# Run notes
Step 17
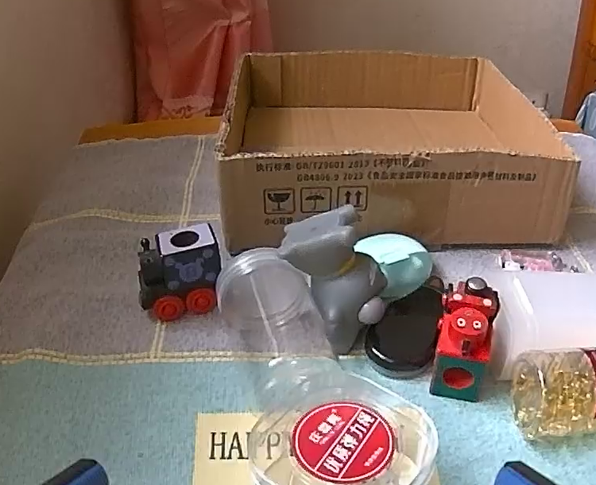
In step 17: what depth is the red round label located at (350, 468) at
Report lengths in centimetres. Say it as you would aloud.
Twenty-three centimetres

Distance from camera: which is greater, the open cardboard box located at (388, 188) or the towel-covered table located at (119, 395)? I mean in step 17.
The open cardboard box

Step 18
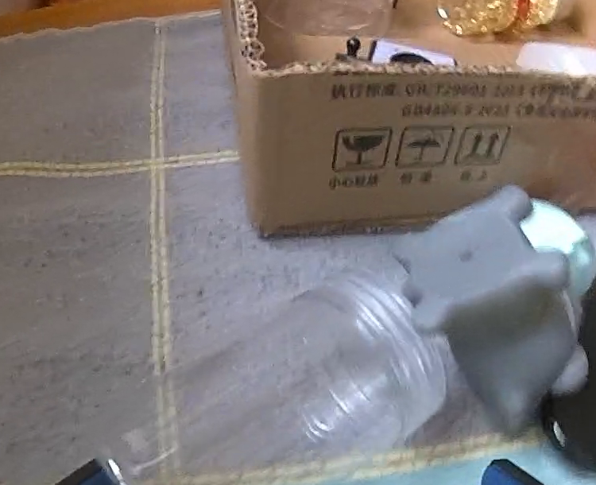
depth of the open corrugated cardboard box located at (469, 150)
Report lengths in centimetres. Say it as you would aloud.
Twenty-two centimetres

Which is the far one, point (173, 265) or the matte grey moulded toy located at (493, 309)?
Point (173, 265)

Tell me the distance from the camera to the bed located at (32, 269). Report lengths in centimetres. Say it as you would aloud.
Twenty-two centimetres

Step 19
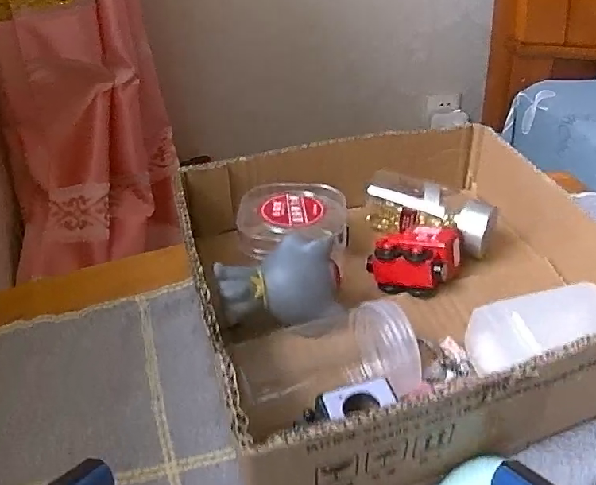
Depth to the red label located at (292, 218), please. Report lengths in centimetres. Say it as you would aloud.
Thirty-nine centimetres

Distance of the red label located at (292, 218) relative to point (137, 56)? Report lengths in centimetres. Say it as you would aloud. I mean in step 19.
Fifty-two centimetres

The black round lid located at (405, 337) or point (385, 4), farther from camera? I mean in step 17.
Point (385, 4)

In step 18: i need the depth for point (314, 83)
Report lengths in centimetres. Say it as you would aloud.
Eighteen centimetres

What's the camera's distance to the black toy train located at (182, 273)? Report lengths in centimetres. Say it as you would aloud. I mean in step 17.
Thirty-five centimetres

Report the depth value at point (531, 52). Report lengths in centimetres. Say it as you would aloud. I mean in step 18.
Twenty-six centimetres

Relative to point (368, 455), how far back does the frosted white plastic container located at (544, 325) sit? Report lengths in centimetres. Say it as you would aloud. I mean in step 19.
Five centimetres

